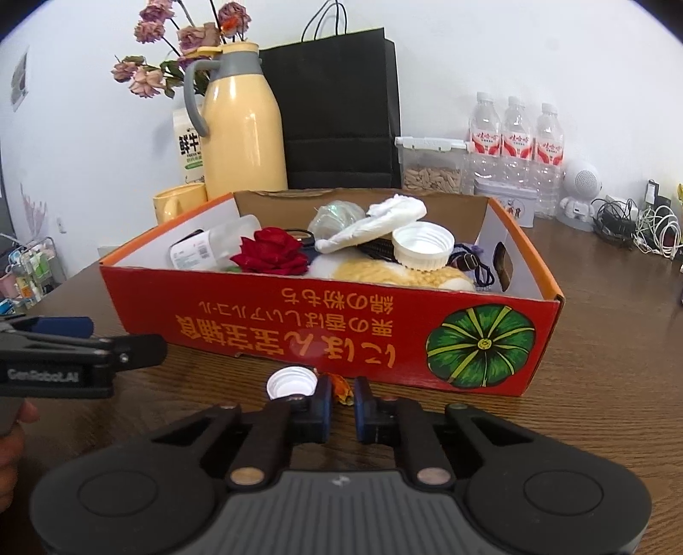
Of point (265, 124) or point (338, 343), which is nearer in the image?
point (338, 343)

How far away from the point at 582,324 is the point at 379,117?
418mm

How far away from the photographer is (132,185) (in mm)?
817

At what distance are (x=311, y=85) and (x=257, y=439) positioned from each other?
569 millimetres

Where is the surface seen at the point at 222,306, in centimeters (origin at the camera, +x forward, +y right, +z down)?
(18.3, -7.2, -0.1)

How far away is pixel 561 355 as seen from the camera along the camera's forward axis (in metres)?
0.195

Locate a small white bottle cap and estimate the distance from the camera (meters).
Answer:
(290,381), 0.181 meters

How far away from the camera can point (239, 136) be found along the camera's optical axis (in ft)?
1.318

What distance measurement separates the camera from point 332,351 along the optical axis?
0.181 m

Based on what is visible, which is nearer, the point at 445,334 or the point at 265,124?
the point at 445,334

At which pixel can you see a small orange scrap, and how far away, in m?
(342, 387), 0.178 m

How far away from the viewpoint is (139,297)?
20.4cm

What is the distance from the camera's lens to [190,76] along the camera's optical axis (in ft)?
1.043

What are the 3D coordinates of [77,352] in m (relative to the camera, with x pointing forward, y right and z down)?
(0.102, -0.116, 0.019)

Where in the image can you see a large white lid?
[423, 248]

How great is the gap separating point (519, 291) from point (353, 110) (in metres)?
0.423

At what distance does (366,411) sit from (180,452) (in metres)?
0.058

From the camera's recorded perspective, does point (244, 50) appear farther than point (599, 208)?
No

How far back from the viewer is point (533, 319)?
0.136 m

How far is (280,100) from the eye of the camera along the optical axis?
1.589ft
